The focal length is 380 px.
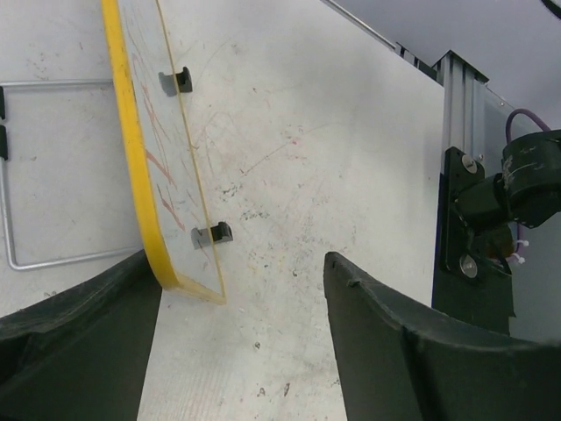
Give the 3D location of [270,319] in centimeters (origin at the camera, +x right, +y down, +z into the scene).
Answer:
(-0.9, 9.8, 33.9)

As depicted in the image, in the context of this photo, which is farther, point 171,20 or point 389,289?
point 171,20

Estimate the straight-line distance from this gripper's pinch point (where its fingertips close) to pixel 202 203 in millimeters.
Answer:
186

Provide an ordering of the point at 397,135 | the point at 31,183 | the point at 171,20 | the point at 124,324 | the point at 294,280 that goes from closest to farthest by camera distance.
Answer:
the point at 124,324, the point at 31,183, the point at 294,280, the point at 171,20, the point at 397,135

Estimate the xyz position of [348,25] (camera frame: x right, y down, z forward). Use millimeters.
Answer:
(98, -269, 563)

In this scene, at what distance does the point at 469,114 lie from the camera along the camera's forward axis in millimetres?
634

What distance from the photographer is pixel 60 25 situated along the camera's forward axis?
1.112 ft

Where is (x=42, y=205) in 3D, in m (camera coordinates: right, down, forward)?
(-0.184, -0.004, 0.279)

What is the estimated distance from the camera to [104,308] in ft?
0.31

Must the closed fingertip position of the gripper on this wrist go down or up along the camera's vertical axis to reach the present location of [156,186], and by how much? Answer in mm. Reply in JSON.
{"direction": "up", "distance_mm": 27}

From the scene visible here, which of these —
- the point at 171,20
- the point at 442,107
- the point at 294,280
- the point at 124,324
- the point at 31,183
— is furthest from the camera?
the point at 442,107

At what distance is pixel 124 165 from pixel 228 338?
174 millimetres

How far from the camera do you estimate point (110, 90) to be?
1.117 feet

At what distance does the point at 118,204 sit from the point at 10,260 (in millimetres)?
88

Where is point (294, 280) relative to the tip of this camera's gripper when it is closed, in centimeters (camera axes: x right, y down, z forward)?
(2.9, 4.8, 21.9)

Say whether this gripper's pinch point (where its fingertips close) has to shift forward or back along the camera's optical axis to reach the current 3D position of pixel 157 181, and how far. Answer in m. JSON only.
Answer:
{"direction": "back", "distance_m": 0.024}

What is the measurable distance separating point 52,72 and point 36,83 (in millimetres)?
19

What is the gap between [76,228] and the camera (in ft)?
0.94

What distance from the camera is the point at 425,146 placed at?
21.50 inches

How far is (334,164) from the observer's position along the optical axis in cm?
44.7

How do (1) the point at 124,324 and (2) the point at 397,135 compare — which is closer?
(1) the point at 124,324

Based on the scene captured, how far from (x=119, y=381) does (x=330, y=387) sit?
0.28m

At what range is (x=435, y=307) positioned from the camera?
442 millimetres

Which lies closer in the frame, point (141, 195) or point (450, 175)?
point (141, 195)

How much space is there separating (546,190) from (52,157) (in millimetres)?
471

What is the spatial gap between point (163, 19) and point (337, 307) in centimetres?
39.1

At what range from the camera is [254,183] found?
15.09 inches
